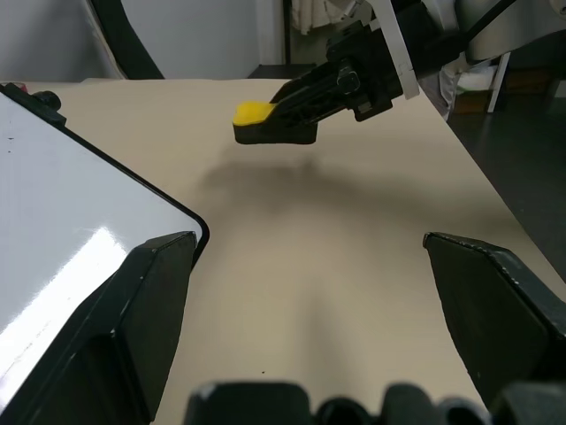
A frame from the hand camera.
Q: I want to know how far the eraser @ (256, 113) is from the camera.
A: In this image, the depth of the eraser @ (256, 113) is roughly 26.9 cm.
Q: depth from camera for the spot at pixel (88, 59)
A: The spot at pixel (88, 59) is at a depth of 86.2 cm.
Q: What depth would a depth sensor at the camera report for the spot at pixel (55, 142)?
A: The distance between the lens and the spot at pixel (55, 142) is 18.6 cm.
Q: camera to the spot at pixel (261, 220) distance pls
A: The estimated depth of the spot at pixel (261, 220) from the camera is 25.0 cm.
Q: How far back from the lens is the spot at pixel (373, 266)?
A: The scene depth at the spot at pixel (373, 266) is 21.5 cm.
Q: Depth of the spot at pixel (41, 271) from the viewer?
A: From where the picture was taken, the spot at pixel (41, 271) is about 14.2 cm away.
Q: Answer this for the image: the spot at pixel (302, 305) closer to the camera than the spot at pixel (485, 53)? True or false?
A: true
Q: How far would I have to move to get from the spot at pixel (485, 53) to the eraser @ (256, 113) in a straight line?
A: The eraser @ (256, 113) lies at a distance from the spot at pixel (485, 53) of about 16.0 cm.
